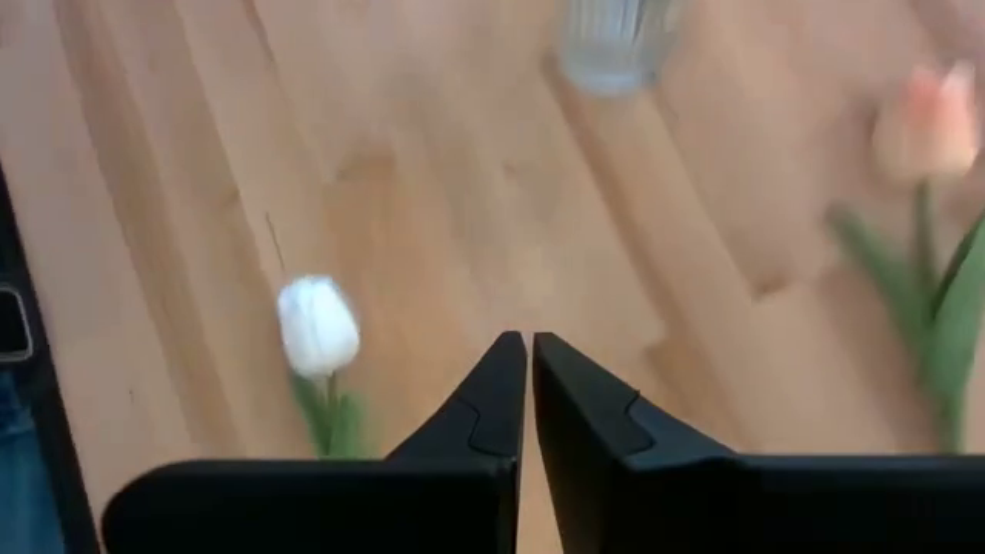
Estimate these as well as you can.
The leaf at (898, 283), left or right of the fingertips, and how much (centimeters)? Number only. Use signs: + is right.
16.7
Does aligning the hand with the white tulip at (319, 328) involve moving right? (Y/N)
N
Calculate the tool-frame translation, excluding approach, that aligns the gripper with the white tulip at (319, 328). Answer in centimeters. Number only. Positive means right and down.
-8.9, 5.0
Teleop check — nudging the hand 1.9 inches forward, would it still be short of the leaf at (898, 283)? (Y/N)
Y
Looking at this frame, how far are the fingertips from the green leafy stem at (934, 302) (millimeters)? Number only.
205
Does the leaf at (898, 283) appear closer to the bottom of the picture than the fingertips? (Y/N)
N
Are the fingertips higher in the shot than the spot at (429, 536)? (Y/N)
Y
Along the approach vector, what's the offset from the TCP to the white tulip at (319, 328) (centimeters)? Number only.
11.0
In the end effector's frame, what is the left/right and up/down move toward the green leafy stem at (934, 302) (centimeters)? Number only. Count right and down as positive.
17.9, 3.0
